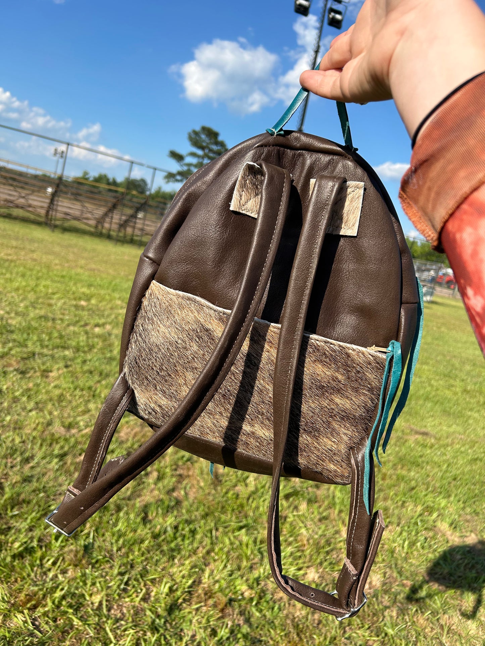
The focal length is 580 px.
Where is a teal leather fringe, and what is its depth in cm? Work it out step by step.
Position in the image: (392, 389)
Opposite edges: (367, 513), (418, 280)
Size in pixels = √((418 − 367)² + (513 − 280)²) = 239 px
Real size ≈ 22.4 cm
Distance = focal length × real size ÷ size in pixels = 580 × 22.4 ÷ 239 = 54.4 cm
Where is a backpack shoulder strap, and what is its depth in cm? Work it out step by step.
Position in the image: (284, 391)
Opposite edges: (316, 181), (339, 618)
Size in pixels = √((339 − 316)² + (618 − 181)²) = 438 px
Real size ≈ 38.3 cm
Distance = focal length × real size ÷ size in pixels = 580 × 38.3 ÷ 438 = 50.7 cm
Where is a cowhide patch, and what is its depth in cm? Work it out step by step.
Position in the image: (250, 384)
Opposite edges: (130, 339), (370, 426)
Size in pixels = √((370 − 130)² + (426 − 339)²) = 255 px
Real size ≈ 24.3 cm
Distance = focal length × real size ÷ size in pixels = 580 × 24.3 ÷ 255 = 55.3 cm
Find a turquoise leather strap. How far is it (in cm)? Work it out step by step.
Position in the image: (297, 105)
Opposite edges: (283, 112), (348, 123)
Size in pixels = √((348 − 283)² + (123 − 112)²) = 66 px
Real size ≈ 6.3 cm
Distance = focal length × real size ÷ size in pixels = 580 × 6.3 ÷ 66 = 55.4 cm
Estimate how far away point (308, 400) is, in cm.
52.8
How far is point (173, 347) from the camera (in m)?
0.561
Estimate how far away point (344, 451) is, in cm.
54.3
